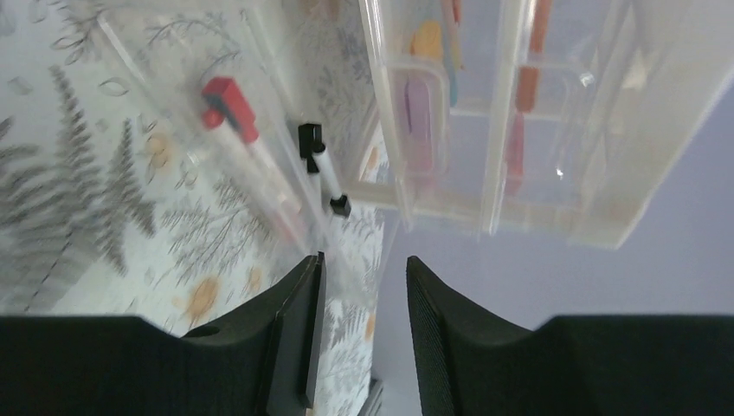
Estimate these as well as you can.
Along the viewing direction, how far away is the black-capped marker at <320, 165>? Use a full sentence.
The distance from the camera to the black-capped marker at <320, 165> is 25 cm.
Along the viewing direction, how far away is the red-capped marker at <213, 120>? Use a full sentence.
The distance from the camera to the red-capped marker at <213, 120> is 17 cm.
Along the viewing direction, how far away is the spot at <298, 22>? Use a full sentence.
The distance from the camera to the spot at <298, 22> is 24 cm.
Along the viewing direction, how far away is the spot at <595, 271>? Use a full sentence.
The distance from the camera to the spot at <595, 271> is 51 cm.
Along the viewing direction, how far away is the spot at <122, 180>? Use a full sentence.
The distance from the camera to the spot at <122, 180> is 14 cm.
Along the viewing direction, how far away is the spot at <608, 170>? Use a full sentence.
The distance from the camera to the spot at <608, 170> is 21 cm.
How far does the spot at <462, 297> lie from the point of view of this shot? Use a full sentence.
The distance between the lens and the spot at <462, 297> is 10 cm.
